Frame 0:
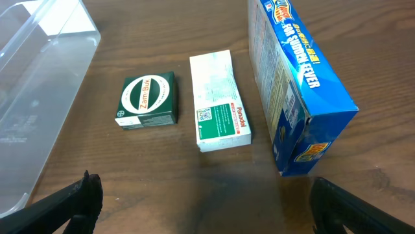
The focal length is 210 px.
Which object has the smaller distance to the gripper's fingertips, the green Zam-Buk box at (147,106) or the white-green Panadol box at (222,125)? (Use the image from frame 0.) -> the white-green Panadol box
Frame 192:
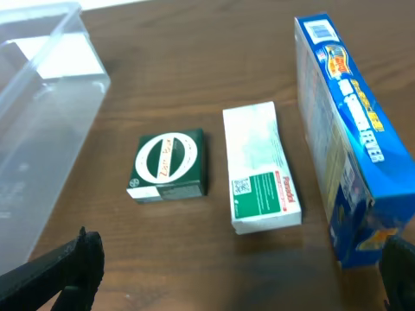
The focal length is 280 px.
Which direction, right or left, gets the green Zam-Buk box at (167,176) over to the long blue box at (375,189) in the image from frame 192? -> right
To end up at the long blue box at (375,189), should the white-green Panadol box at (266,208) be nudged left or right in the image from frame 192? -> right
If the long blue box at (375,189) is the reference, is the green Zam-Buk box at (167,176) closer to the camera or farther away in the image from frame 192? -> farther
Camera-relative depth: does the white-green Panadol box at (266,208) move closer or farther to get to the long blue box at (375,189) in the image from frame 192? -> closer
